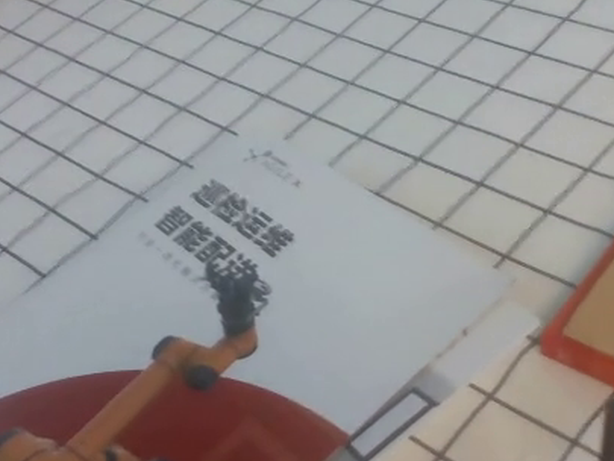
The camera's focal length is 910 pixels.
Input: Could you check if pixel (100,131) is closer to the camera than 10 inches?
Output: no
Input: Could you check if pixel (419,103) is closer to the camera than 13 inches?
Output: no
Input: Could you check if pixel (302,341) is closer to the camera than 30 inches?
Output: yes
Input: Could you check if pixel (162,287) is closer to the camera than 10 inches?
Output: no
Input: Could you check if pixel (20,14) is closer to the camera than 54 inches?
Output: yes
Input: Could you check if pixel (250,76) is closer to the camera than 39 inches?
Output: yes
